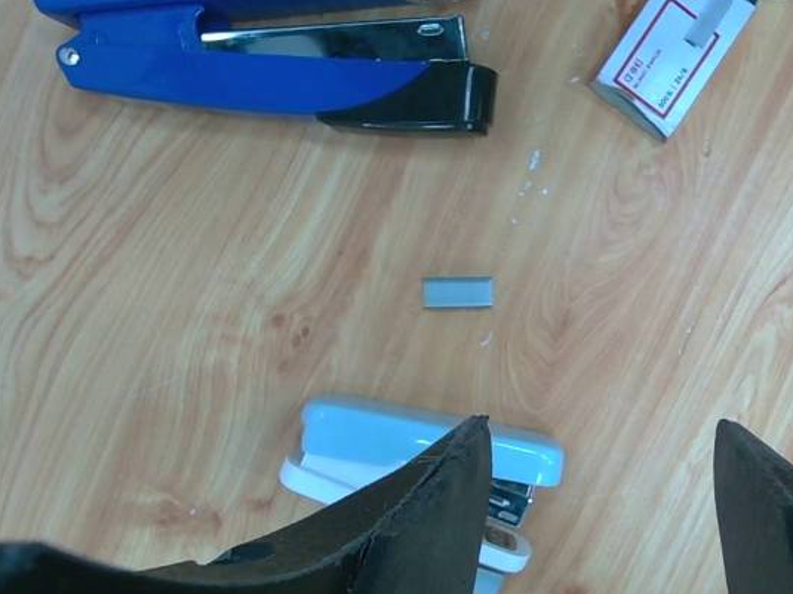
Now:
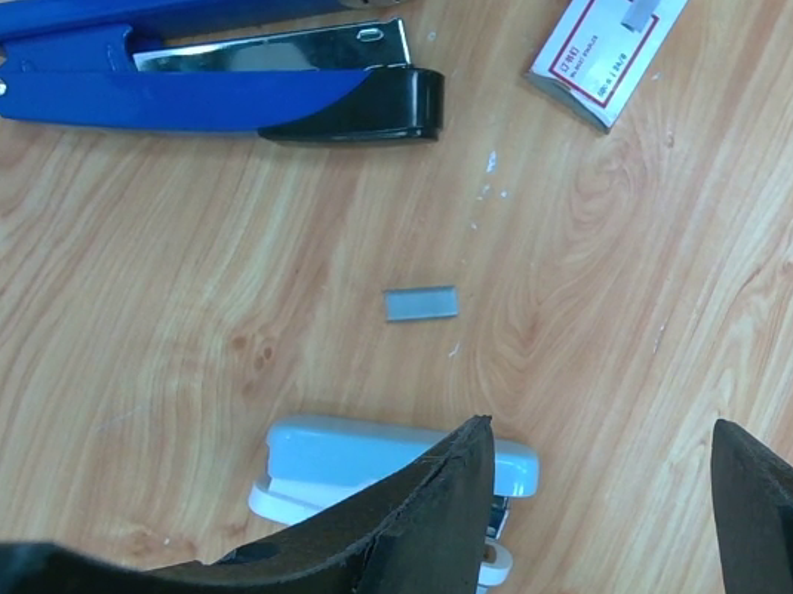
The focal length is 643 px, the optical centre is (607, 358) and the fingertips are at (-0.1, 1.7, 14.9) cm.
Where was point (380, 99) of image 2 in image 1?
[435, 92]
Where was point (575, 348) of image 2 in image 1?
[604, 346]
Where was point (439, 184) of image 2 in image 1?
[483, 178]
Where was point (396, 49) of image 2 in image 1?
[454, 45]
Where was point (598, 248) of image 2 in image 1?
[632, 249]
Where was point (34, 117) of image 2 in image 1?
[100, 88]
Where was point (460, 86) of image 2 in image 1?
[510, 85]
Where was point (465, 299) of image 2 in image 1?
[500, 290]
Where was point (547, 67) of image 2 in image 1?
[612, 77]
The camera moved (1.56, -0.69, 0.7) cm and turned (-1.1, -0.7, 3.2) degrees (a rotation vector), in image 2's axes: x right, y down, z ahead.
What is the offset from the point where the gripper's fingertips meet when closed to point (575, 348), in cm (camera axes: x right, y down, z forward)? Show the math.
Match in image 1: (604, 346)
Lens distortion: small
Without the rotation = (604, 346) rotated by (1.1, 0.7, -3.2) degrees = (611, 334)
Shift in x = 611 - 575 = 36 px
Pixels from centre = 611 - 607 = 4 px
Depth = (focal length * move right - pixels from centre * move ahead) / shift = (643 * 1.56 - 4 * 0.7) / 36 = (1003.08 - 2.8) / 36 = 1000.28 / 36 = 27.8 cm
Right of the camera = (x - centre x) * depth / focal length = (575 - 607) * 27.8 / 643 = -1.4 cm
Down from the camera = (y - centre y) * depth / focal length = (348 - 358) * 27.8 / 643 = -0.4 cm
From the fingertips = (right, down, depth) - fingertips = (-1.4, -0.4, 27.8) - (-0.1, 1.7, 14.9) = (-1.3, -2.1, 12.9) cm
Would the fingertips close on that exact spot? no
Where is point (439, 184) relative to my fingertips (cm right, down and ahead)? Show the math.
Match in image 1: (483, 178)
Lens distortion: small
Without the rotation = (483, 178) rotated by (1.1, 0.7, -3.2) degrees = (480, 172)
Shift in x = 480 - 439 = 41 px
Pixels from centre = 480 - 607 = -127 px
Depth = (focal length * move right - pixels from centre * move ahead) / shift = (643 * 1.56 - (-127) * 0.7) / 41 = (1003.08 - (-88.9)) / 41 = 1091.98 / 41 = 26.6 cm
Right of the camera = (x - centre x) * depth / focal length = (439 - 607) * 26.6 / 643 = -6.9 cm
Down from the camera = (y - centre y) * depth / focal length = (184 - 358) * 26.6 / 643 = -7.2 cm
From the fingertips = (right, down, depth) - fingertips = (-6.9, -7.2, 26.6) - (-0.1, 1.7, 14.9) = (-6.8, -8.9, 11.7) cm
Would the fingertips close on that exact spot? no
